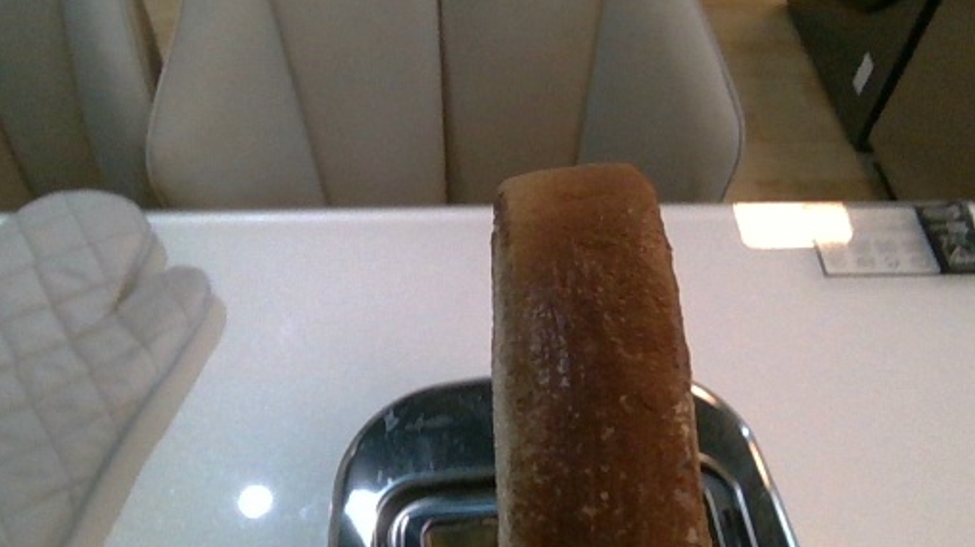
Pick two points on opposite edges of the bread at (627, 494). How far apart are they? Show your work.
True size ≈ 1.9 cm
Opposite edges: (499, 503), (702, 489)
Size in pixels = √((702 - 499)² + (503 - 489)²) = 203 px
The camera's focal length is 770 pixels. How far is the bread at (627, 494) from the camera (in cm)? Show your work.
Distance = focal length × true size / size in pixels = 770 × 1.9 / 203 = 7.2 cm
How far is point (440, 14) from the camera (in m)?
0.657
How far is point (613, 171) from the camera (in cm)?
8.8
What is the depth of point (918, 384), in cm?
51.5
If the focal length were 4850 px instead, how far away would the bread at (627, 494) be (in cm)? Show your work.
Distance = focal length × true size / size in pixels = 4850 × 1.9 / 203 = 45.4 cm
